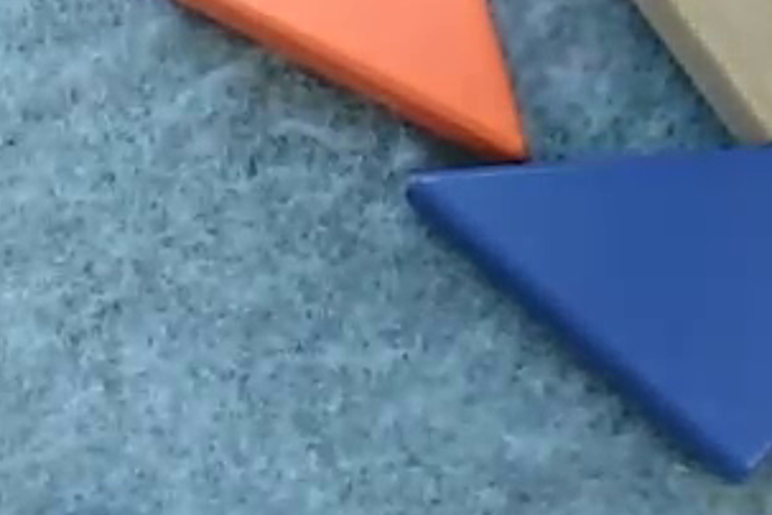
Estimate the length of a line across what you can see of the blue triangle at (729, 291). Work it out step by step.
Real size ≈ 3.4 cm
Edges: (720, 153), (742, 474)
Apparent size = √((742 - 720)² + (474 - 153)²) = 322 px
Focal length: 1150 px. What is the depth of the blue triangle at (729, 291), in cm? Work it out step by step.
Depth = focal length · real size / apparent size = 1150 · 3.4 / 322 = 12.1 cm
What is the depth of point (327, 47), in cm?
12.9
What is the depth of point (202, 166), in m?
0.140
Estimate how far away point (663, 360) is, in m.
0.121
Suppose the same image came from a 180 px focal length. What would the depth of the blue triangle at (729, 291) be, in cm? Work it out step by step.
Depth = focal length · real size / apparent size = 180 · 3.4 / 322 = 1.9 cm
